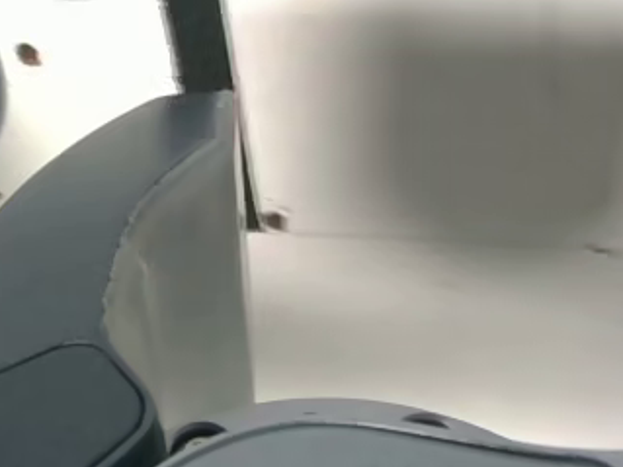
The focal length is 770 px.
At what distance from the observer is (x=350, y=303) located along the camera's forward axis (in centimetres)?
29.8

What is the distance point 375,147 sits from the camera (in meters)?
0.250

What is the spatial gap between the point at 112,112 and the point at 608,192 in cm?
16.4

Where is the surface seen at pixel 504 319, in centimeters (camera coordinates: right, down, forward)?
(6.9, 3.1, 28.9)

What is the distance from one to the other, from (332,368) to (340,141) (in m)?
0.112

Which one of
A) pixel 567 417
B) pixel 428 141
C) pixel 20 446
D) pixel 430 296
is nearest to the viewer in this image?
pixel 20 446

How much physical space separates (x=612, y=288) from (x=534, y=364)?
0.047 metres

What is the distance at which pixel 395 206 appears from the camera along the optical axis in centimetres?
26.4

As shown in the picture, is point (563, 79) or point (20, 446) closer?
point (20, 446)

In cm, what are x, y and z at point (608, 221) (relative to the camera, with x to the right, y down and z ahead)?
(9.4, -0.4, 25.4)

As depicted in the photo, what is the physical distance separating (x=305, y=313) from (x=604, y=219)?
11.4 cm

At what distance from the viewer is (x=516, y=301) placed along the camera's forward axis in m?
0.283

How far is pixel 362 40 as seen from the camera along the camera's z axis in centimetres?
22.6

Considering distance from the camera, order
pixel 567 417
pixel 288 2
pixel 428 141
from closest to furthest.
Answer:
pixel 288 2 → pixel 428 141 → pixel 567 417

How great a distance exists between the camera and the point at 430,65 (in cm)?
22.8

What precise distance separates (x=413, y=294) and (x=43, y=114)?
14.9 centimetres

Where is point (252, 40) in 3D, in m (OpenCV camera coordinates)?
(-0.018, -0.060, 0.231)

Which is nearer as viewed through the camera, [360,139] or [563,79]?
[563,79]

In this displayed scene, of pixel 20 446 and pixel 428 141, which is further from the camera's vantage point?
pixel 428 141

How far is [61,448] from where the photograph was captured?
0.065 m

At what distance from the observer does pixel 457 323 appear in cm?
29.5

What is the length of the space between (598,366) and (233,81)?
0.560ft

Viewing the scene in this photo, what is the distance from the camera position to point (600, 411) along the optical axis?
0.312 m
